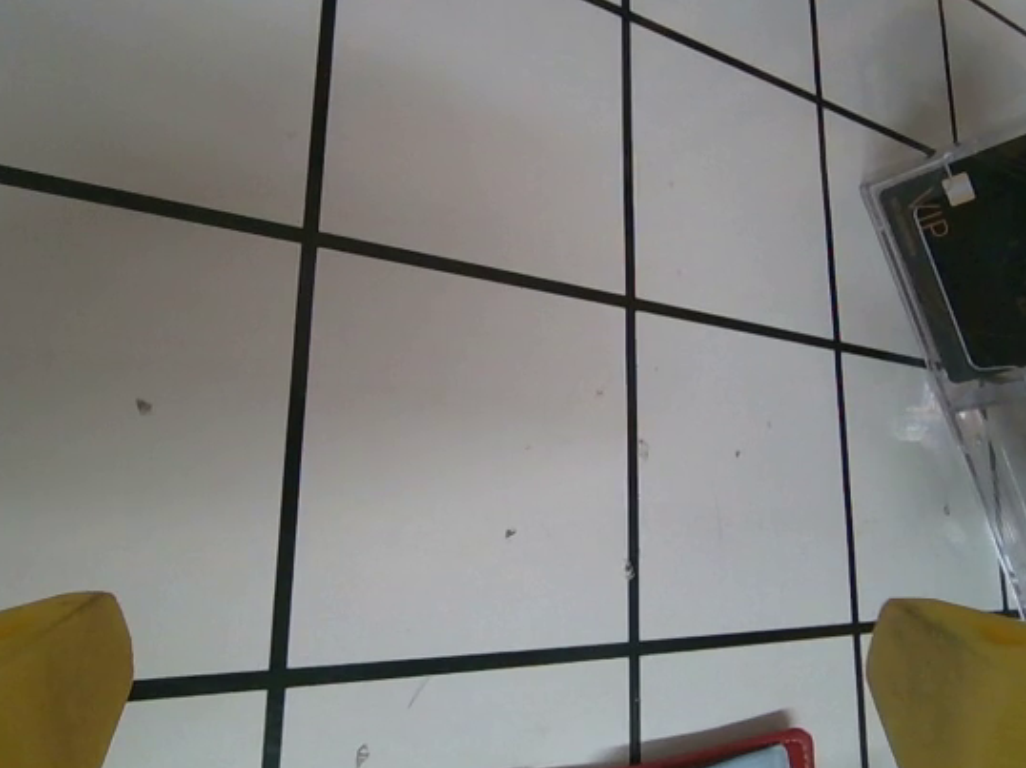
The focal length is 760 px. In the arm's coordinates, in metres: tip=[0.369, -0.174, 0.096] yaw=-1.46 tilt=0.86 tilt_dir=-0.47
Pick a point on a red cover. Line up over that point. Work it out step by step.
Red cover: pixel (800, 746)
Where the gripper would land: (288, 588)
Error right in the picture ≈ 0.160 m
Error up in the picture ≈ -0.053 m
Picture right, in the arm's axes = (cos(yaw), sin(yaw)) = (cos(-1.46), sin(-1.46)) = (0.111, -0.994)
Picture up, in the arm's axes = (-sin(yaw), cos(yaw)) = (0.994, 0.111)
Move = error right × picture right + error up × picture up = 0.160 × (0.111, -0.994) + (-0.053) × (0.994, 0.111) = (-0.035, -0.165) m
New position = tip + move = (0.369, -0.174) + (-0.035, -0.165) = (0.334, -0.339) m
Distance to move = √((-0.035)² + (-0.165)²) = 0.169 m
Lined up to begin with (within 0.02 m)? 0.169 ≥ 0.02, so no
